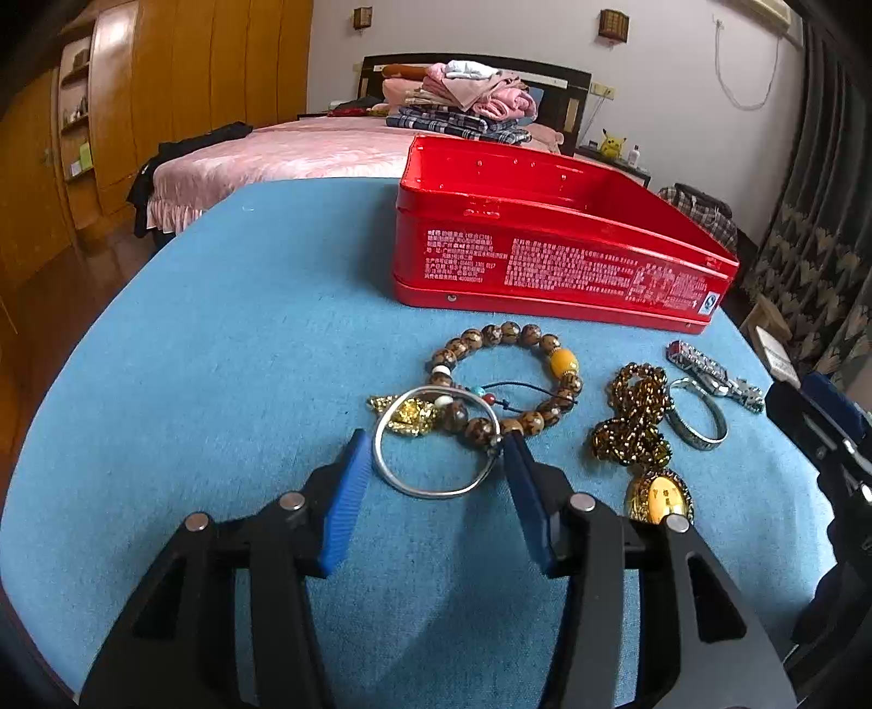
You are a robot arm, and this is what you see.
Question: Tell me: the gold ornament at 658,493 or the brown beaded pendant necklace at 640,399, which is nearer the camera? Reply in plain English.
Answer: It looks like the gold ornament is nearer.

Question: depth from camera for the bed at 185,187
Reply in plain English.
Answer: Somewhere near 31.4 in.

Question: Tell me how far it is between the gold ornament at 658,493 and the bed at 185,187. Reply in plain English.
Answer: The distance is about 53.1 in.

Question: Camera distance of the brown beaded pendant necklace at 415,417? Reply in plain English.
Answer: Close to 5.0 in.

